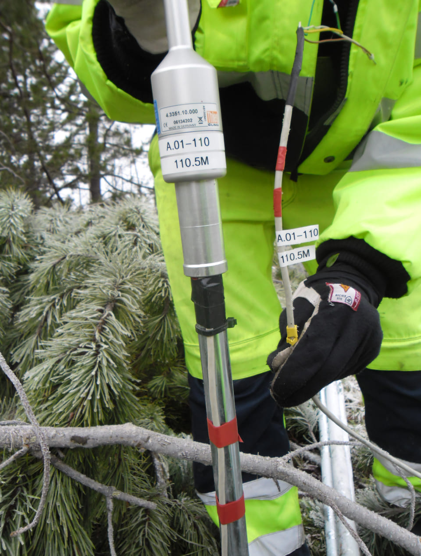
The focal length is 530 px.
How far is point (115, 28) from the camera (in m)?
0.764
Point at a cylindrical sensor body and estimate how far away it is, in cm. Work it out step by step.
Pixel: (188, 117)
Opposite edges: (180, 46), (195, 179)
Size in pixels = sqrt((195 - 180)^2 + (179 - 46)^2) = 134 px
Physical size: about 12.9 cm
Distance = focal length * physical size / size in pixels = 530 * 12.9 / 134 = 51.0 cm
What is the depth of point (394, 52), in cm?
67.3
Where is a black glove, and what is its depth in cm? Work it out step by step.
Pixel: (329, 330)
Opposite edges: (283, 406), (373, 249)
Size in pixels = sqrt((373 - 283)^2 + (406 - 249)^2) = 181 px
Physical size: about 20.8 cm
Distance = focal length * physical size / size in pixels = 530 * 20.8 / 181 = 60.9 cm
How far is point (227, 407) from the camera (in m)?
0.569
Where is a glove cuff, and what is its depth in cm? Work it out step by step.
Pixel: (366, 265)
Opposite edges: (320, 244), (407, 286)
Size in pixels = sqrt((407 - 320)^2 + (286 - 244)^2) = 97 px
Physical size: about 11.9 cm
Distance = focal length * physical size / size in pixels = 530 * 11.9 / 97 = 65.0 cm
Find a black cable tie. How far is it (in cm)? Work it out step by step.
Pixel: (217, 329)
Opposite edges: (197, 332), (236, 322)
Size in pixels = sqrt((236 - 197)^2 + (332 - 322)^2) = 40 px
Physical size: about 4.2 cm
Distance = focal length * physical size / size in pixels = 530 * 4.2 / 40 = 55.6 cm
